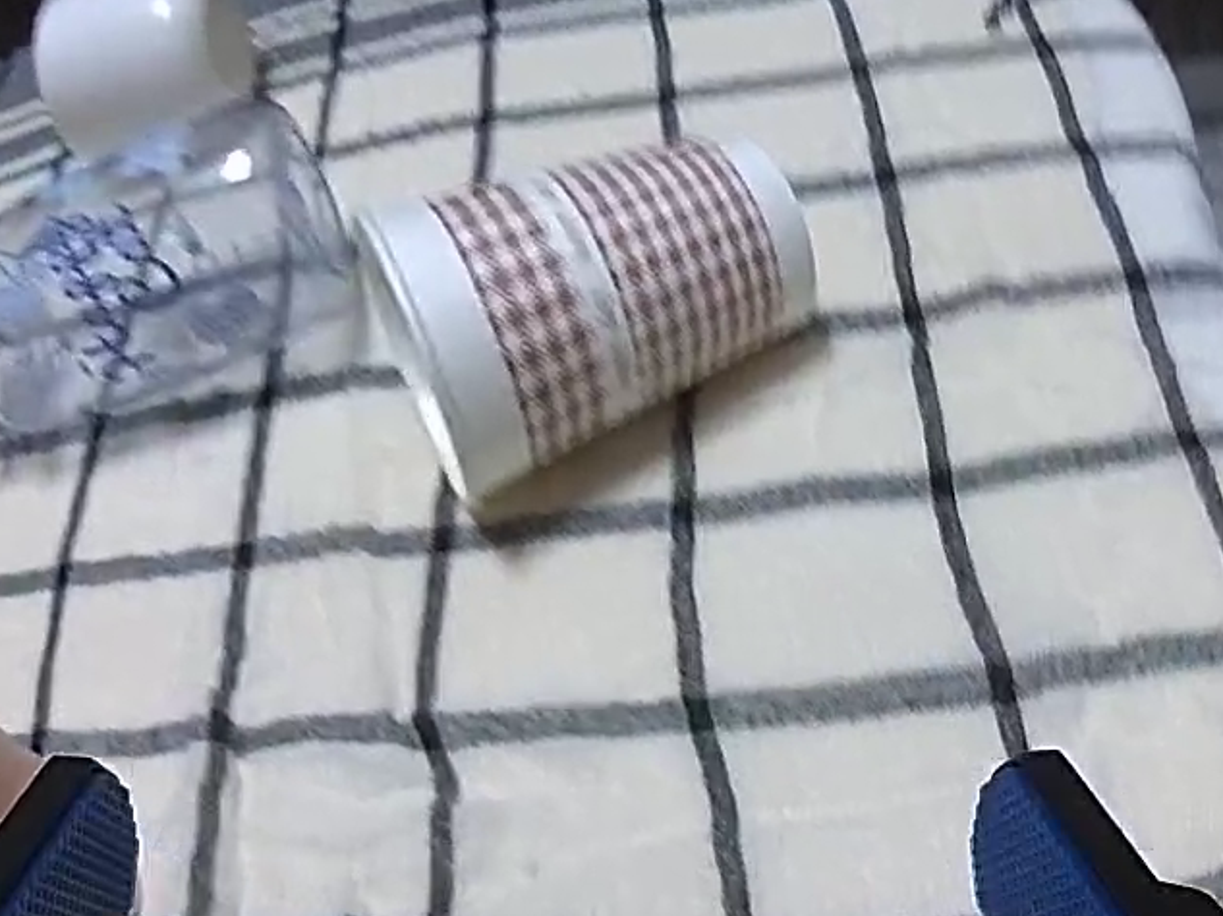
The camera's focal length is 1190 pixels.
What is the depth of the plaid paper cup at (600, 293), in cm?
26.8
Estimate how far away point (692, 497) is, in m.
0.276
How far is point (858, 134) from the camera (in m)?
0.339
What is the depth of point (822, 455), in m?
0.273
